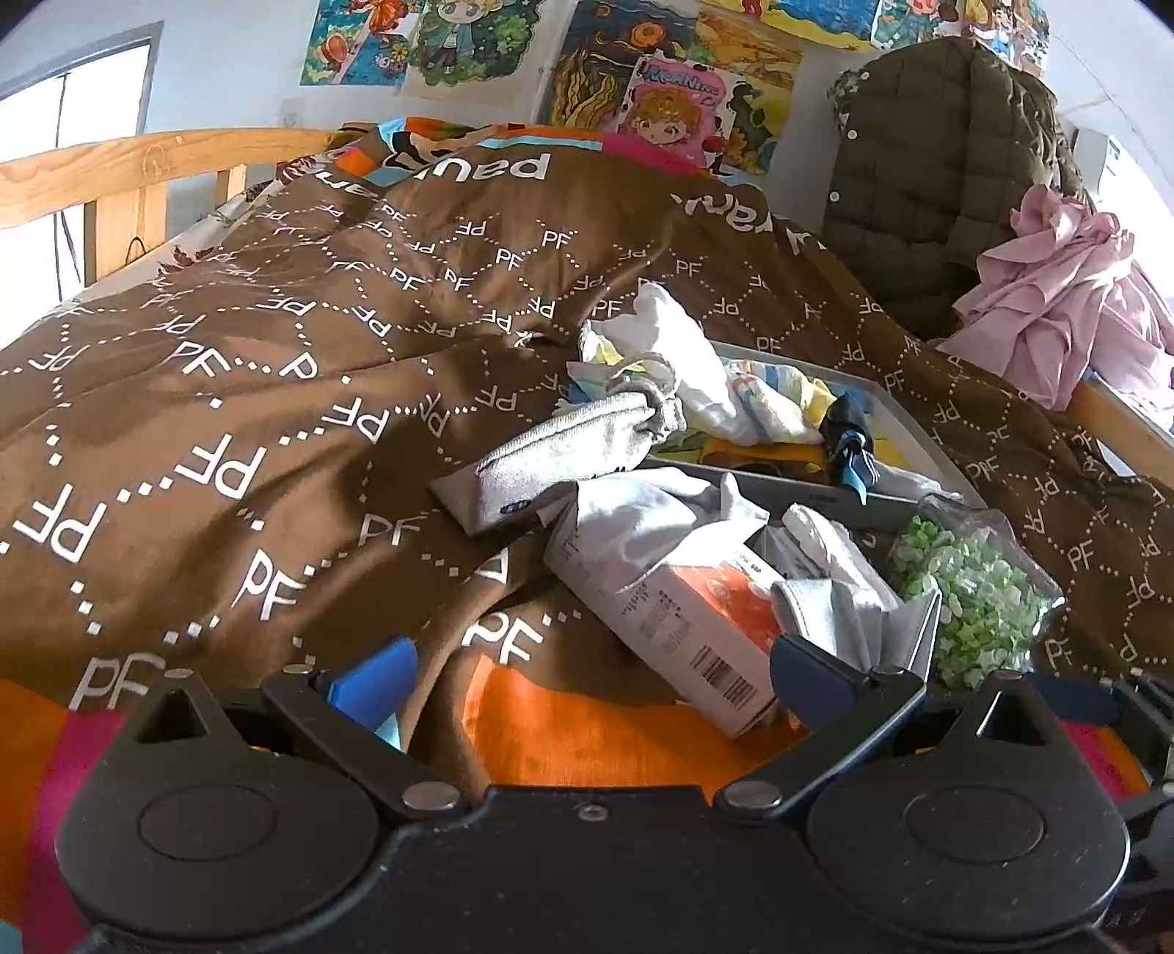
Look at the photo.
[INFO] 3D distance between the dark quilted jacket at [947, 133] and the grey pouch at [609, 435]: 917 mm.
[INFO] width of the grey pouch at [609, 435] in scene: 30 mm.
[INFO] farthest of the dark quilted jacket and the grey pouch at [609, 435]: The dark quilted jacket.
